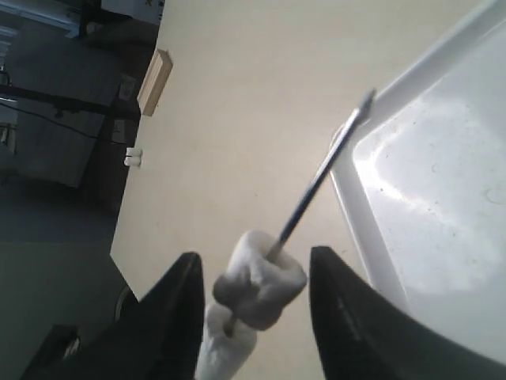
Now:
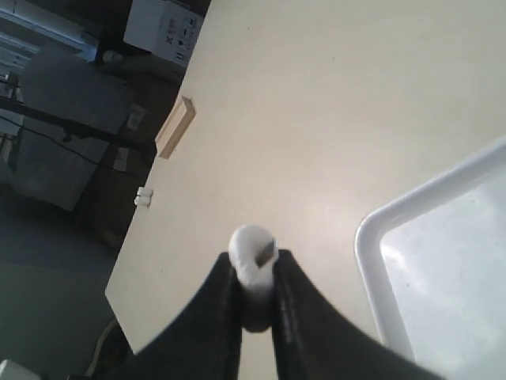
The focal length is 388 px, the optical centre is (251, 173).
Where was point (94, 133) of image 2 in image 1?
[86, 106]
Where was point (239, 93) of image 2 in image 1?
[211, 33]
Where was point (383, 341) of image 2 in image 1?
[361, 249]
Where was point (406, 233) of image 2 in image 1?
[378, 138]
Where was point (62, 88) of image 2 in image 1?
[50, 65]
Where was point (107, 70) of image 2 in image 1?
[92, 42]
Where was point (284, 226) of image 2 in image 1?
[263, 158]
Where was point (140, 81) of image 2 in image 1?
[127, 49]
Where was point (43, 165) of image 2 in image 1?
[42, 145]
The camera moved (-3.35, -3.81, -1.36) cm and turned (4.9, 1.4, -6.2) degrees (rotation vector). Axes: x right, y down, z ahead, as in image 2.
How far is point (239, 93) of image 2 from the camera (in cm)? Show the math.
In image 1: (211, 33)
Lens distortion: small
With the camera's turn undone = (211, 33) rotated by (-4.9, -1.4, 6.2) degrees = (216, 65)
Shift in y = 65 - 93 = -28 px
Pixels from centre = 65 - 173 = -108 px
Depth = (focal length * move down - pixels from centre * move ahead) / shift = (388 * (-3.81) - (-108) * (-1.36)) / (-28) = (-1478.28 - 146.88) / (-28) = -1625.16 / (-28) = 58.0 cm
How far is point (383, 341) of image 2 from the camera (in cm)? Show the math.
In image 1: (361, 249)
Lens distortion: small
With the camera's turn undone = (361, 249) rotated by (-4.9, -1.4, 6.2) degrees = (342, 295)
Shift in y = 295 - 341 = -46 px
Pixels from centre = 295 - 173 = 122 px
Depth = (focal length * move down - pixels from centre * move ahead) / shift = (388 * (-3.81) - 122 * (-1.36)) / (-46) = (-1478.28 - (-165.92)) / (-46) = -1312.36 / (-46) = 28.5 cm
